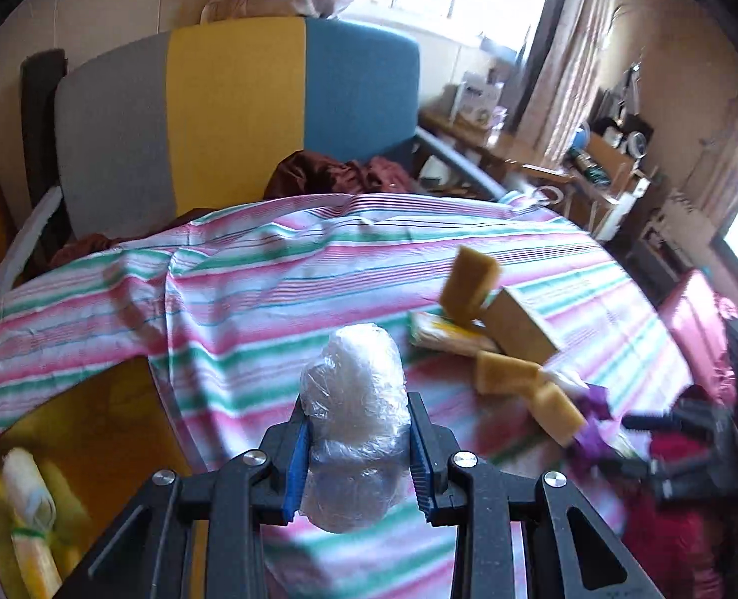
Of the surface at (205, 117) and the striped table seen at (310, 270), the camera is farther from the surface at (205, 117).
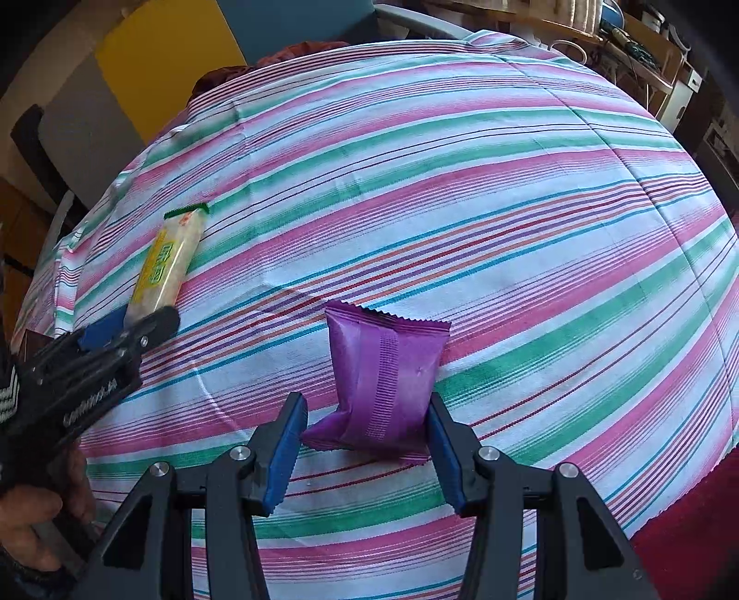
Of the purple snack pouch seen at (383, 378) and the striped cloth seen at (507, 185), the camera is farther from the striped cloth.
